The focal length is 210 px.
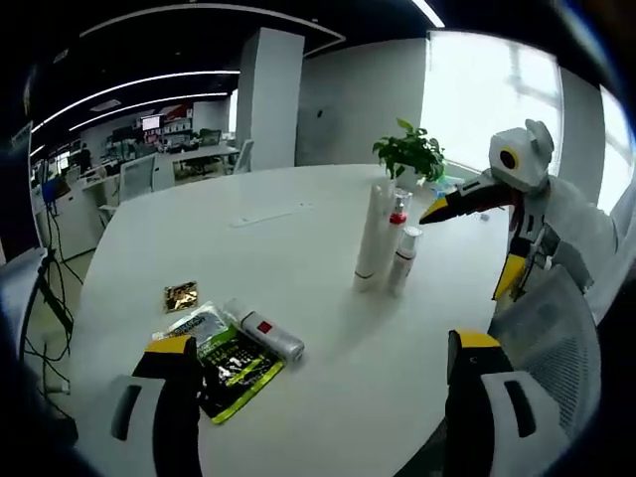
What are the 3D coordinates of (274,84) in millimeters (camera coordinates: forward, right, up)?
(2337, -665, 2165)

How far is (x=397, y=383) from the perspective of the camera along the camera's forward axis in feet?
0.67

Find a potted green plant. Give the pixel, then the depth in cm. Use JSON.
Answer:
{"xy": [410, 154], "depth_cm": 89.2}

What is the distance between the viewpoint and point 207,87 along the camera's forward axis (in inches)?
158.63

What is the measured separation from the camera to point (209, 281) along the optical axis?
33.5cm

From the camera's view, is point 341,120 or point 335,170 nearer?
point 335,170

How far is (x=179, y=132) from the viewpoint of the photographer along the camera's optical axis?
4274 mm

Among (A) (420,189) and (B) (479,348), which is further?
(A) (420,189)

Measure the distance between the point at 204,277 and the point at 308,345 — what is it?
0.747 feet

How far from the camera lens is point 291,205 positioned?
0.68 meters

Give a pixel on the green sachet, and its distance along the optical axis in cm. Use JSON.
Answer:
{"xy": [235, 371], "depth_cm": 20.0}

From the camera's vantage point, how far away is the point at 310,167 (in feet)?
4.10

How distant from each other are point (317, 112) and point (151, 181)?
2.90 metres

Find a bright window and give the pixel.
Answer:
(487,89)

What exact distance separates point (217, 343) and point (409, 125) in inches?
47.79

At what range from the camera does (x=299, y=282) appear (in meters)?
0.36

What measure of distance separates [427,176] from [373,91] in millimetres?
2265

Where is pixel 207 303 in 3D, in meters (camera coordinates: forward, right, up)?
(0.290, -0.183, -0.103)

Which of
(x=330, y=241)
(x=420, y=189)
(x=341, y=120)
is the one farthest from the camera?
(x=341, y=120)

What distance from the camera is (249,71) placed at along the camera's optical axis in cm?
215.2
